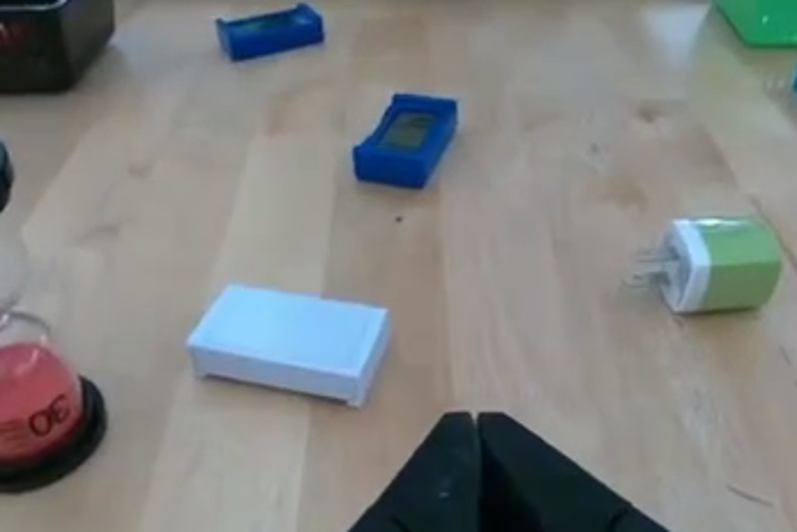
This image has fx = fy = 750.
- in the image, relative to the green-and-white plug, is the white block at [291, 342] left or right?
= left
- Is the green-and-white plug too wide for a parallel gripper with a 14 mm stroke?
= yes
